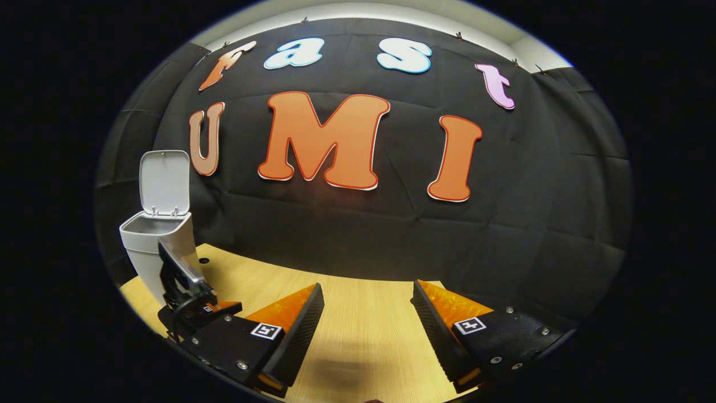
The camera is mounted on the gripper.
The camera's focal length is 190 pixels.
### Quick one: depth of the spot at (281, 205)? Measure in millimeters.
511 millimeters

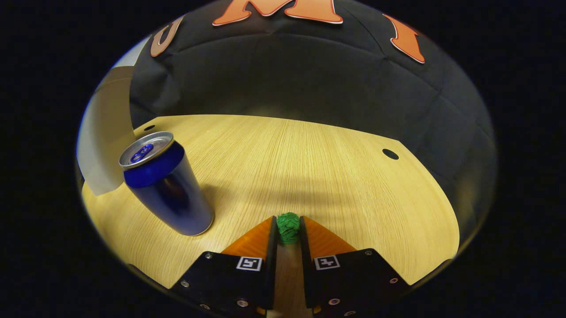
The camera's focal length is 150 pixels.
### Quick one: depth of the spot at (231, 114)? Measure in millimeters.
412 millimeters

